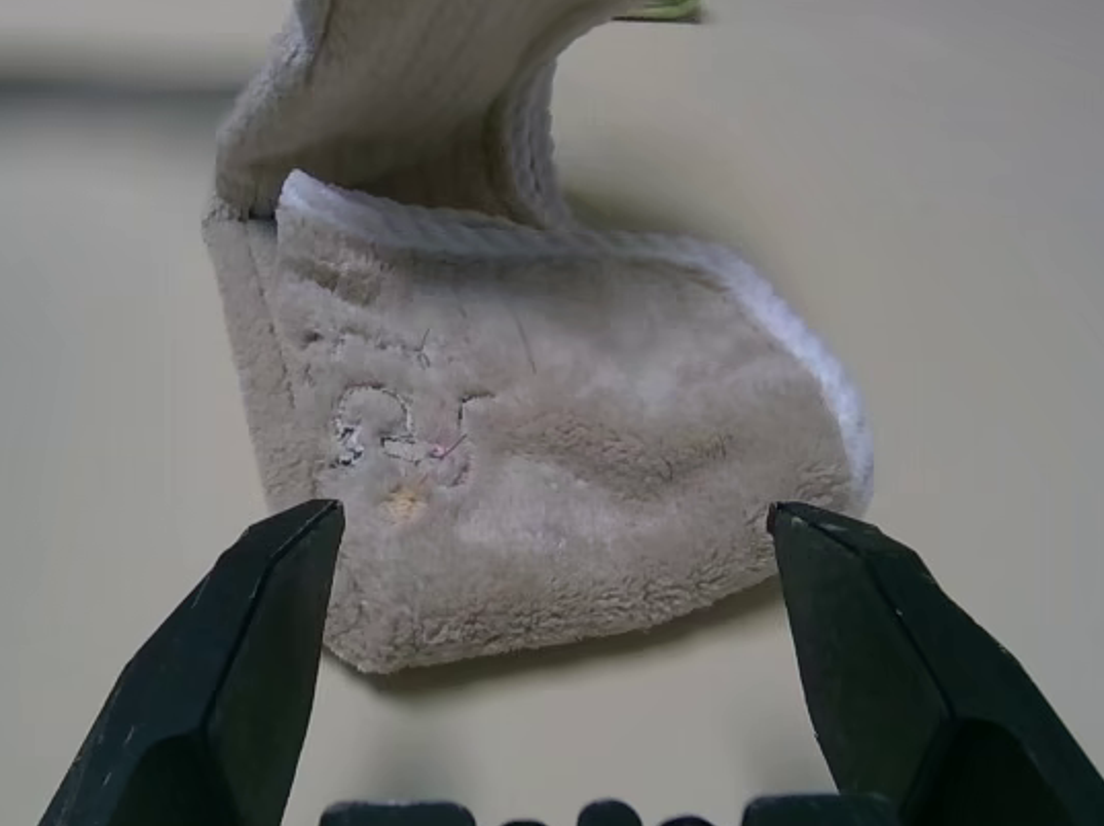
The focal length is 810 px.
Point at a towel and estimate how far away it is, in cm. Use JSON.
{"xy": [554, 418], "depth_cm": 20.2}
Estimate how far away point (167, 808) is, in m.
0.075
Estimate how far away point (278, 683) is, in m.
0.096
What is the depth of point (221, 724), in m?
0.078
